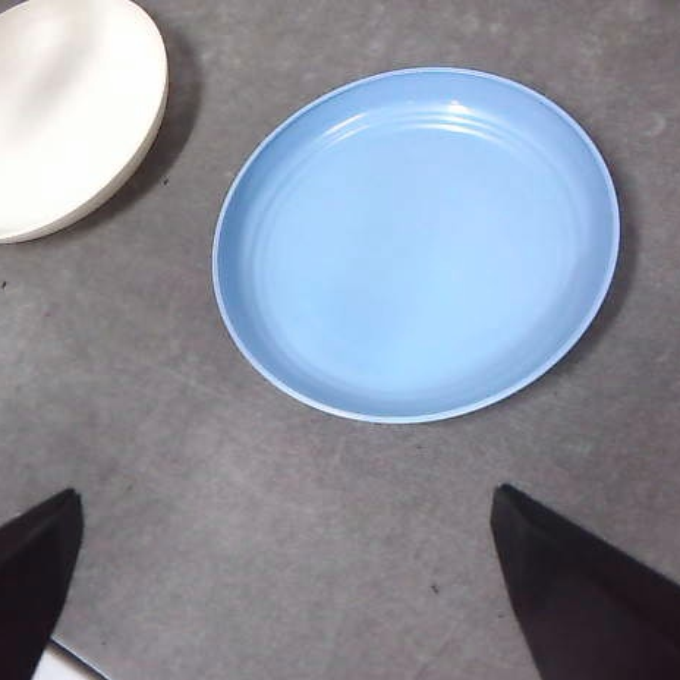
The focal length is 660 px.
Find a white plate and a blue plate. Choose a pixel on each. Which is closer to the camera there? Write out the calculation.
White plate: at (34, 117), depth ~ 46.4 cm
Blue plate: at (415, 242), depth ~ 35.1 cm
Comparison: 35.1 < 46.4
Answer: blue plate
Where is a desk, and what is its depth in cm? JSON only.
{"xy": [248, 497], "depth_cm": 32.9}
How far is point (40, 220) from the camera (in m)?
0.415
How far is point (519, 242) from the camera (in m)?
0.334
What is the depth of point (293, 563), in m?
0.311
